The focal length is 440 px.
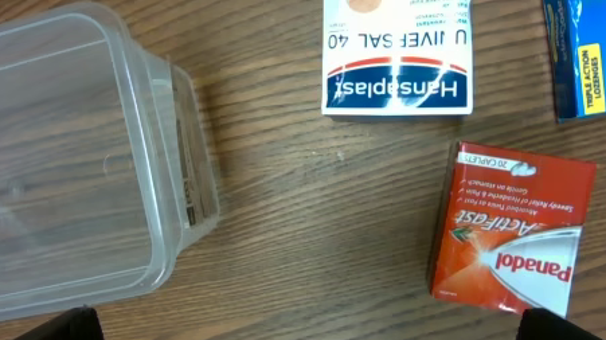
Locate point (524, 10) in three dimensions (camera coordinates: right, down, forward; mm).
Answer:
(129, -93, 252)

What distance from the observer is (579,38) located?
0.22 metres

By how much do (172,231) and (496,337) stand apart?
205 millimetres

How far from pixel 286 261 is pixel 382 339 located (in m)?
0.08

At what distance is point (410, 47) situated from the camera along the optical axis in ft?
0.75

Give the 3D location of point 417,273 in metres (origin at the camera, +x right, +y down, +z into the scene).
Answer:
(0.071, 0.064, 0.271)

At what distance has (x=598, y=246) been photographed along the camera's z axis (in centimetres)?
25.2

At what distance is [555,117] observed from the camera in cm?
25.2

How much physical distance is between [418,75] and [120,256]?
9.09 inches

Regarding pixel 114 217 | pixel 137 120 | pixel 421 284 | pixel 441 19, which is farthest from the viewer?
pixel 114 217

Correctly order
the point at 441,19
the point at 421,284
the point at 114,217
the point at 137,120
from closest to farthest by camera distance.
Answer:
the point at 137,120 → the point at 441,19 → the point at 421,284 → the point at 114,217

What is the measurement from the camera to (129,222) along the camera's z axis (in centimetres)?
30.1

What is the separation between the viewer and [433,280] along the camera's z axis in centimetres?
23.8

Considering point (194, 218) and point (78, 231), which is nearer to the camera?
point (194, 218)

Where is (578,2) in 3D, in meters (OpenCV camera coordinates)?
(0.139, -0.085, 0.219)

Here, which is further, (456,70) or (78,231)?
(78,231)

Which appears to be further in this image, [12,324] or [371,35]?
[12,324]

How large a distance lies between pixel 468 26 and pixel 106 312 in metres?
0.30

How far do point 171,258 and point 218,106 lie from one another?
12.6 cm

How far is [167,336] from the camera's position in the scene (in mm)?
302

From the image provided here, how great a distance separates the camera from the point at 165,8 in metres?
0.29

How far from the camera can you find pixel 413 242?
0.27m

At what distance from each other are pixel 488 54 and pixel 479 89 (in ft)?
0.07
